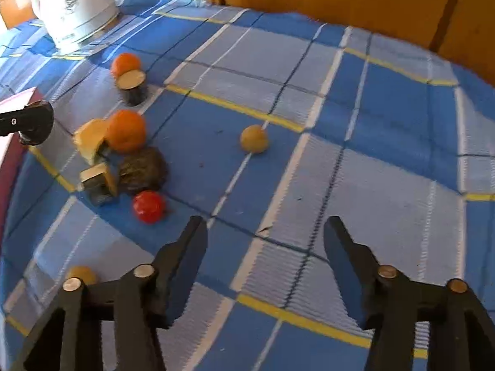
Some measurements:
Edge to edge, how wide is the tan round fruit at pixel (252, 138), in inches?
0.9 inches
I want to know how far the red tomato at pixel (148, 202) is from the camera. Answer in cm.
17.6 centimetres
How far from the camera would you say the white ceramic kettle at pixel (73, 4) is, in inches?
11.4 inches
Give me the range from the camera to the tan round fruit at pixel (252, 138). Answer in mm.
217 millimetres
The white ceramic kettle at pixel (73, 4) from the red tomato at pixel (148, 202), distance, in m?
0.389 metres
